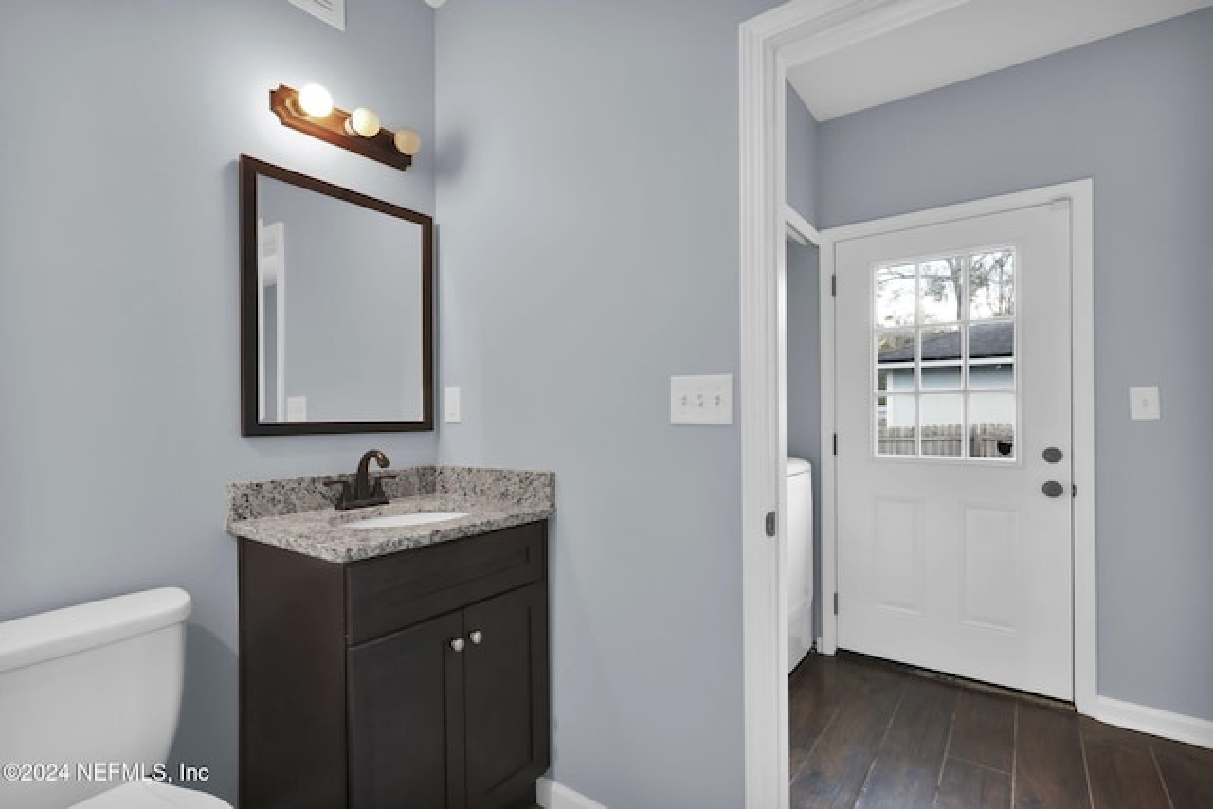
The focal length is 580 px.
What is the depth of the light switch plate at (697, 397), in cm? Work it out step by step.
Opposite edges: (669, 399), (732, 399)
Physical size ≈ 15.6 cm
Apparent size = 732 − 669 = 63 px
Depth = focal length × physical size ÷ apparent size = 580 × 15.6 ÷ 63 = 143.6 cm
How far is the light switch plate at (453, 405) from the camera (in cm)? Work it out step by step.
Opposite edges: (452, 385), (452, 424)
Physical size ≈ 13.0 cm
Apparent size = 424 − 385 = 39 px
Depth = focal length × physical size ÷ apparent size = 580 × 13.0 ÷ 39 = 193.3 cm
